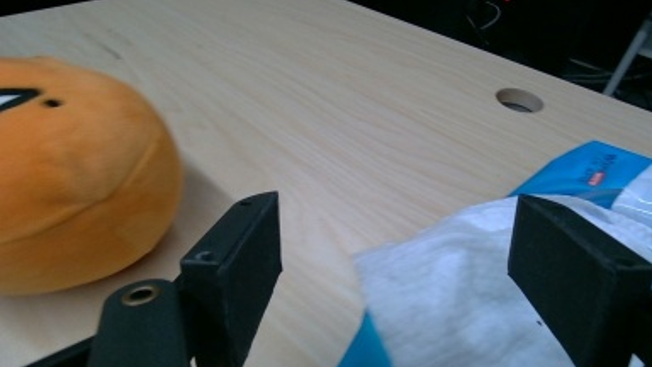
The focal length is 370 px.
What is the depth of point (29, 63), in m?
0.17
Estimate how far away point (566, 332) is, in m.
0.08
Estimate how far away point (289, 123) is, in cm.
33.2
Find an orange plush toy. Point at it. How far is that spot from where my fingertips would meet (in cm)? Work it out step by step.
Where the fingertips would meet: at (388, 216), depth ≈ 11.2 cm
Orange plush toy: at (90, 167), depth ≈ 15.3 cm
Ahead = object depth - fingertip depth = 15.3 - 11.2 = 4.1 cm
Right of the fingertips ≈ -12.1 cm
Down from the fingertips ≈ -1.8 cm
Total distance = sqrt(ahead^2 + right^2 + down^2) = sqrt(4.1^2 + (-12.1)^2 + (-1.8)^2) = 12.9 cm
